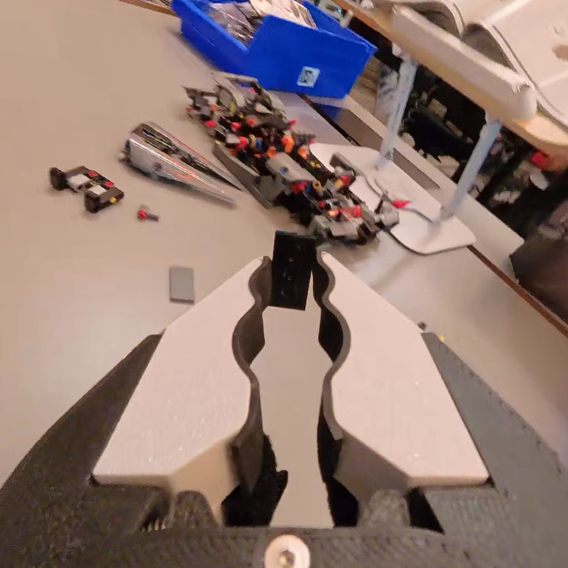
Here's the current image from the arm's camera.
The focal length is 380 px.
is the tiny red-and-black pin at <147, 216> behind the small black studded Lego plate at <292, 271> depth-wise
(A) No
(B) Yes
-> (B) Yes
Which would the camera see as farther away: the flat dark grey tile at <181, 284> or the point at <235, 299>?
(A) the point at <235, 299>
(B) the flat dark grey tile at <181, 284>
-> (B) the flat dark grey tile at <181, 284>
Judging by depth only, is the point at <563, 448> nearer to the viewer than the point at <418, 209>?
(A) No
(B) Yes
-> (B) Yes
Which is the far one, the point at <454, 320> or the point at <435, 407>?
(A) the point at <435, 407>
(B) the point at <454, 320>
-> (B) the point at <454, 320>
